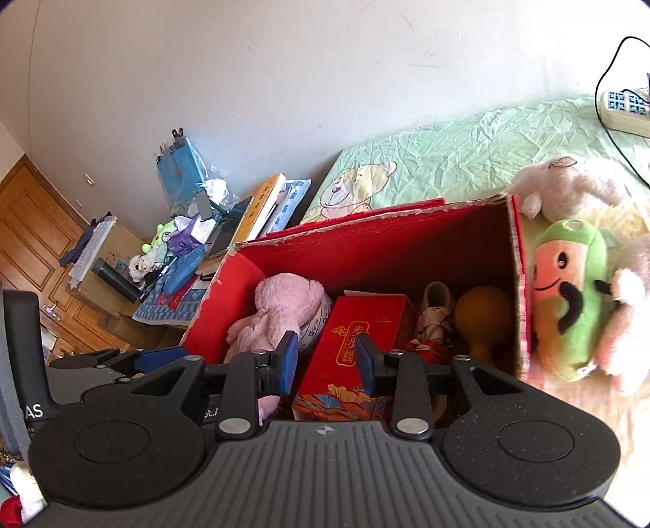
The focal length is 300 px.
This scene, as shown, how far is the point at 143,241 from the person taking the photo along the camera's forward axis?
1.141 metres

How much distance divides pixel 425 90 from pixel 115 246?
1.228 metres

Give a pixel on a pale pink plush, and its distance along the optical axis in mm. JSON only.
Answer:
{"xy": [568, 183], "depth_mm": 217}

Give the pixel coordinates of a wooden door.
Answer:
(28, 228)

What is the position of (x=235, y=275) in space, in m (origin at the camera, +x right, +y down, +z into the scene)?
(-0.105, 0.013, 0.334)

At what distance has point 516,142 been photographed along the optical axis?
1.261 feet

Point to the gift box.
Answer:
[349, 349]

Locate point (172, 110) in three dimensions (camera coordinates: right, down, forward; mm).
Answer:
(-464, -459, 736)

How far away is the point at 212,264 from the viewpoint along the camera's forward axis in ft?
1.984

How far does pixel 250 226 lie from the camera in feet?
1.942

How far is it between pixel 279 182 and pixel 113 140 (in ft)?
2.841

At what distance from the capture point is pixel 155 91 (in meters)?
0.688

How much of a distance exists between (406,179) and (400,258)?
0.262 m

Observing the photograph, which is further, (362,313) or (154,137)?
(154,137)

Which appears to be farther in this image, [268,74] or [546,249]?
[268,74]

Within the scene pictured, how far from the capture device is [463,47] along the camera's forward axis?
397 millimetres

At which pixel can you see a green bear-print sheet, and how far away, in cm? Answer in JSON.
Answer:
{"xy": [446, 154], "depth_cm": 46.0}

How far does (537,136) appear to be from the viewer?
36.5cm

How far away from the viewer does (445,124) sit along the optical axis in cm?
52.3

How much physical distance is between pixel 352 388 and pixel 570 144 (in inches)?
17.69

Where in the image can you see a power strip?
(621, 110)

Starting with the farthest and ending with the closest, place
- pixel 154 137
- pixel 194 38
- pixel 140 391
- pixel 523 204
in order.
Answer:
pixel 154 137 → pixel 194 38 → pixel 523 204 → pixel 140 391
